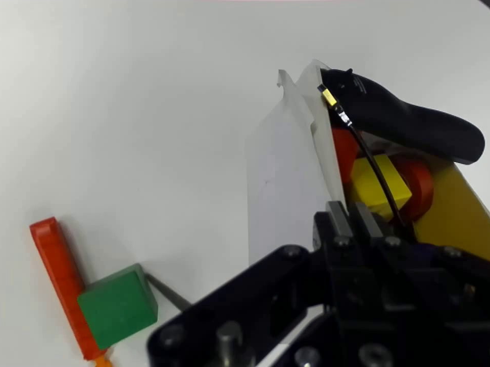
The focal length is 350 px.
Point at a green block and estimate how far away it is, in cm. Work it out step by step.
Position in the image: (118, 305)
Endpoints: (105, 277), (132, 333)
Span in the image = sqrt((132 - 105)^2 + (333 - 277)^2) = 62 px
Actual span ≈ 5.4 cm
Distance = focal length * actual span / span in the image = 350 * 5.4 / 62 = 30.5 cm
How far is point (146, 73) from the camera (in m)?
0.36
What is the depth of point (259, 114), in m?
0.40
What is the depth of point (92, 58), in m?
0.35
